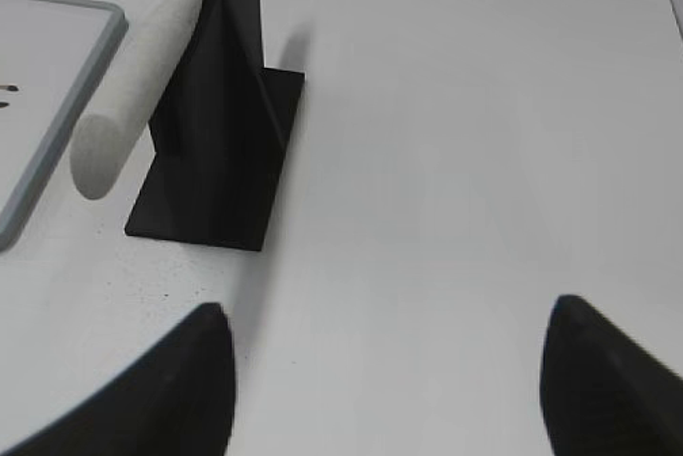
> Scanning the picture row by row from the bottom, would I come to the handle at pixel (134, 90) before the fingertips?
No.
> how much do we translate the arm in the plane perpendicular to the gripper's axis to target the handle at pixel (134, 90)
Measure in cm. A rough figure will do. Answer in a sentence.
That's 10 centimeters to the left and 1 centimeter up.
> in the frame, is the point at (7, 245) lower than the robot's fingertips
No.
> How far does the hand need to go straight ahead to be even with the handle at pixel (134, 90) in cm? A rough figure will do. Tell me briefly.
About 16 centimeters along the axis.
